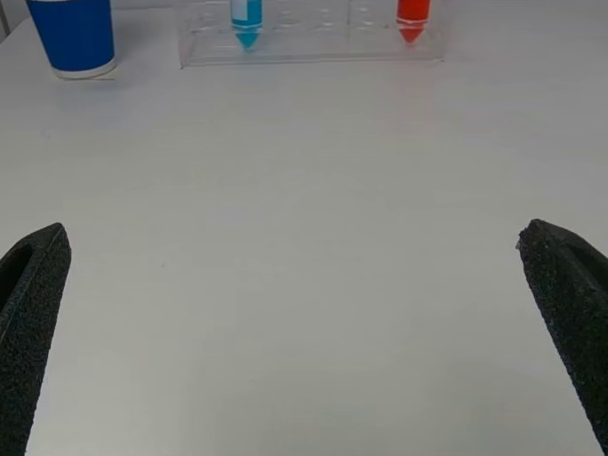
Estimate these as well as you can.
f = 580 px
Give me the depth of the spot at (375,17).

The range from the camera to the spot at (375,17) is 57.4 cm.

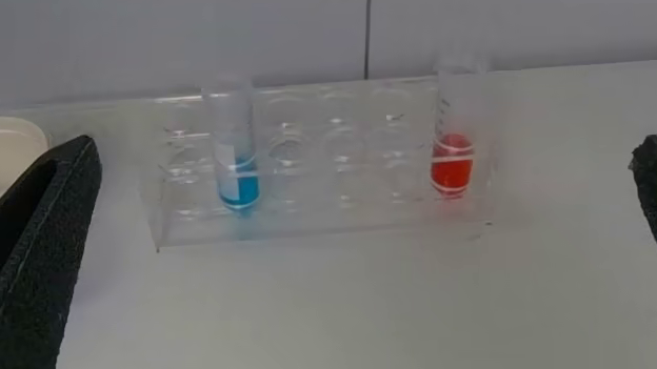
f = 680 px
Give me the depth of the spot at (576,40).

The range from the camera to the spot at (576,40) is 63.4 cm.

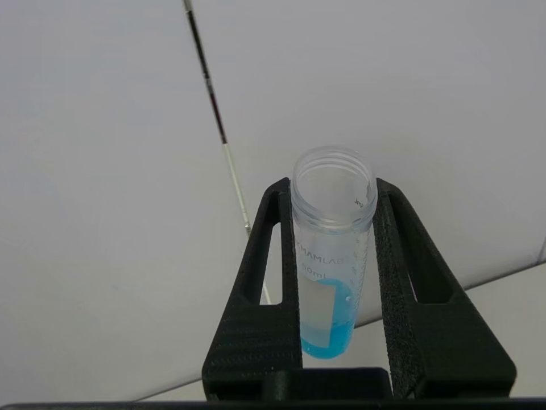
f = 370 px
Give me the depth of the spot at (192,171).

The range from the camera to the spot at (192,171) is 31.6 cm.

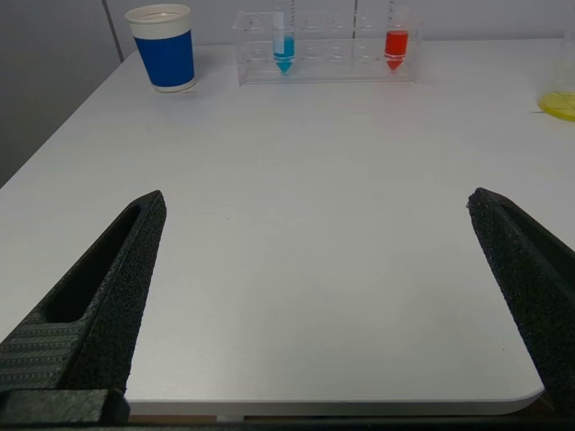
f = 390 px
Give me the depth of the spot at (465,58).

The range from the camera to the spot at (465,58) is 58.1 cm.

